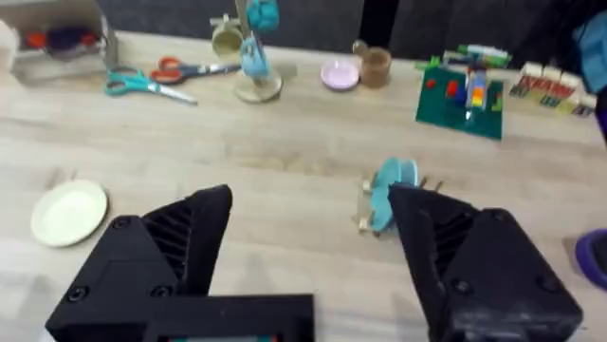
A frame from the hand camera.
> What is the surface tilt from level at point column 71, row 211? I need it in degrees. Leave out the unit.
2
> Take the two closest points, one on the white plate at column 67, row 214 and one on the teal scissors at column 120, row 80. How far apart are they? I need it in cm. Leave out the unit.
19
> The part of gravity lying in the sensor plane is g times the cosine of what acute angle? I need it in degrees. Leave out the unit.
60
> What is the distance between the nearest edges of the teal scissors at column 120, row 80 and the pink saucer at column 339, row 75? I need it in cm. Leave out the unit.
26
